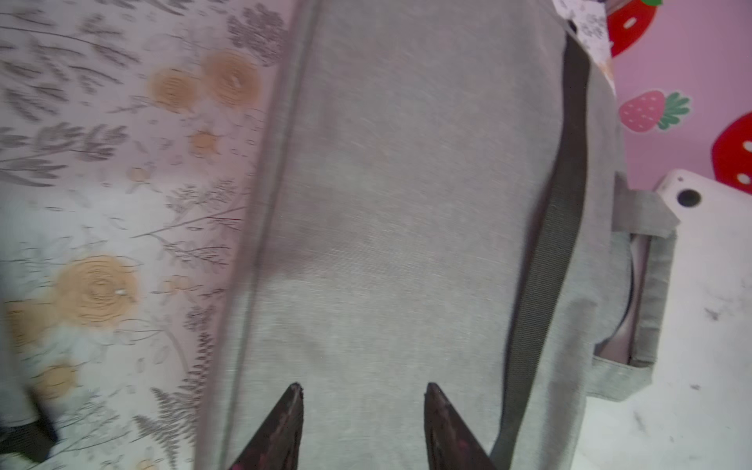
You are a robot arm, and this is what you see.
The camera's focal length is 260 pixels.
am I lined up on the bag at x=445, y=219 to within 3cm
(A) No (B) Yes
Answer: A
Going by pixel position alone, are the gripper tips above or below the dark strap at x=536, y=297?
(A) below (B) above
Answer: A
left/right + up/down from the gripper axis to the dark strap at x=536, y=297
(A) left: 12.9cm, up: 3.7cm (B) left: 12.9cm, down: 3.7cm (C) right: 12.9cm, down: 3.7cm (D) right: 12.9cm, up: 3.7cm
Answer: C
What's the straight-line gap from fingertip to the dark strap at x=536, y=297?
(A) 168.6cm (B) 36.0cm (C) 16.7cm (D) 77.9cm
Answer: C
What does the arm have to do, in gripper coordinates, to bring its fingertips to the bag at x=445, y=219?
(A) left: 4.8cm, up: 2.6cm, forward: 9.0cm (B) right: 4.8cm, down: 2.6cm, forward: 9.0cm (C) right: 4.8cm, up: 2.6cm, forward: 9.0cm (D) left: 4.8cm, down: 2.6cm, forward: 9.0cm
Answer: C
